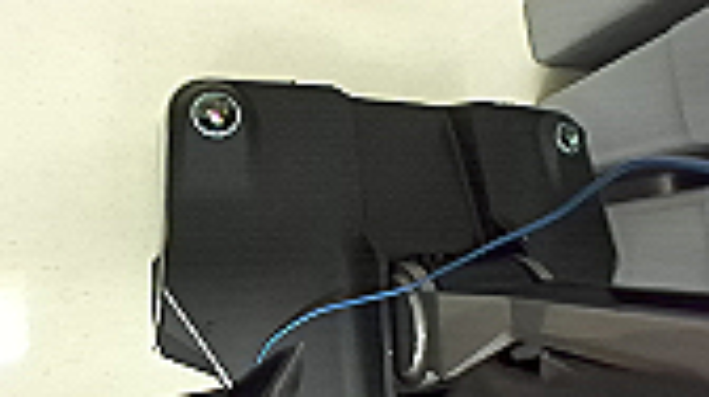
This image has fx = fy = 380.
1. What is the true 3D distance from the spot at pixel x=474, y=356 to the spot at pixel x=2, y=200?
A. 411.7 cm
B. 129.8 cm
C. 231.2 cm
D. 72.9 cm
D. 72.9 cm
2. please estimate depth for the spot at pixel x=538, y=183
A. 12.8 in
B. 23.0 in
B. 23.0 in
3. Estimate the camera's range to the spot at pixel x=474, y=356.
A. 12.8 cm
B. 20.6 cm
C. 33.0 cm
C. 33.0 cm
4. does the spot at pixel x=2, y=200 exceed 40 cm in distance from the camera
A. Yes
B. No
A. Yes
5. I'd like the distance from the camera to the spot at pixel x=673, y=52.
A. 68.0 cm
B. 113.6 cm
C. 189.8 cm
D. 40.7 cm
A. 68.0 cm
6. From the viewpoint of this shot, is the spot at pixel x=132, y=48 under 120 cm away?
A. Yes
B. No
A. Yes
